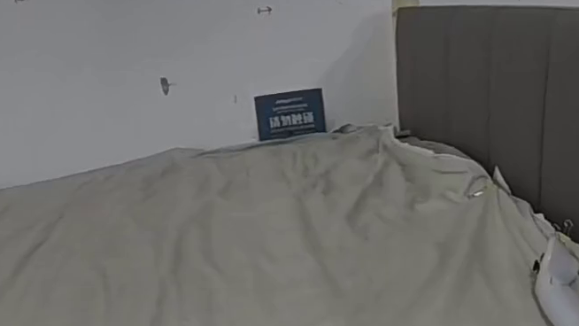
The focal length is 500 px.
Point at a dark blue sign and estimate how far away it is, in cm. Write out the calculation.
Position in the image: (282, 115)
Edges: (257, 118), (323, 110)
Span in the image = sqrt((323 - 257)^2 + (118 - 110)^2) = 66 px
Actual span: about 17.6 cm
Distance = focal length * actual span / span in the image = 500 * 17.6 / 66 = 133.3 cm
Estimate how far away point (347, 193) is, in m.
0.828
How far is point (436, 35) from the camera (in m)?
0.942
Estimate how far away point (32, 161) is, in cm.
120.3
